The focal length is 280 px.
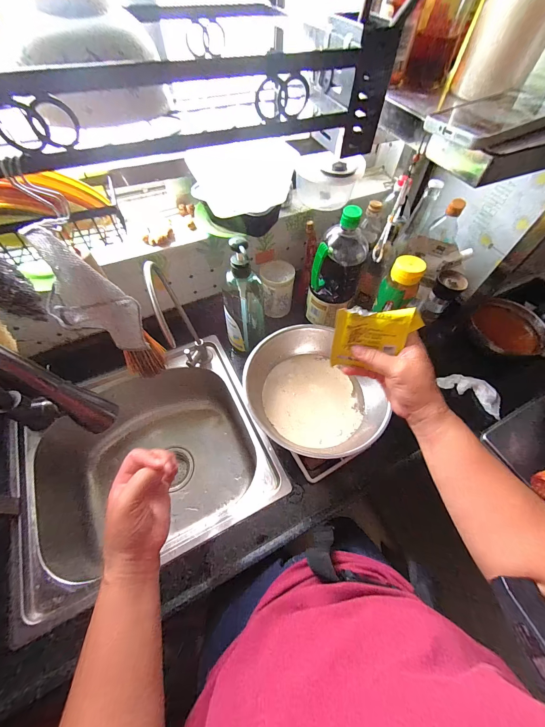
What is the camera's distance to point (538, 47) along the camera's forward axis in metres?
0.317

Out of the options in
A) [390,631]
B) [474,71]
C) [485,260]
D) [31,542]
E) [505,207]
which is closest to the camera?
[390,631]

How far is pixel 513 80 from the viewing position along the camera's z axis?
0.338 metres

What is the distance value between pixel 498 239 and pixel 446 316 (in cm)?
18.9

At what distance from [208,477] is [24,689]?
408mm

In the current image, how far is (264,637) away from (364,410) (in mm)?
381

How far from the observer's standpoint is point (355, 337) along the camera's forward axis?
0.336 metres

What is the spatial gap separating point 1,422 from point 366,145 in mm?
804

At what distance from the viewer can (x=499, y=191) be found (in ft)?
1.909

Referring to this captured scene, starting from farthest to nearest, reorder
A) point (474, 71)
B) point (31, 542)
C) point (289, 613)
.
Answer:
point (31, 542), point (474, 71), point (289, 613)

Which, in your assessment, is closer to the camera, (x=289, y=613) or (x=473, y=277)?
(x=289, y=613)

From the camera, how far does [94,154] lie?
276 mm

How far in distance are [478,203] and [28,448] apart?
1.090 meters

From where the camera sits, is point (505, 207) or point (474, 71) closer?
point (474, 71)

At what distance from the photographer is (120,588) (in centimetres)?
27.5

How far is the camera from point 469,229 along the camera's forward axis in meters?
0.657

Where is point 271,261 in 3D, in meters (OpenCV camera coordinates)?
(-0.004, -0.254, 0.688)

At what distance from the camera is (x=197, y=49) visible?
1.335 ft

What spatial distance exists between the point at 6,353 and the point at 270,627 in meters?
0.398

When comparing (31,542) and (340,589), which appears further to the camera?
(31,542)

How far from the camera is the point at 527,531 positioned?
0.865ft

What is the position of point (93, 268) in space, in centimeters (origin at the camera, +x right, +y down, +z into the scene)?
(-20.6, -10.9, 32.0)

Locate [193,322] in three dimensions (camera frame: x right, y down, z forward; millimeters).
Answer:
(-209, -109, 735)
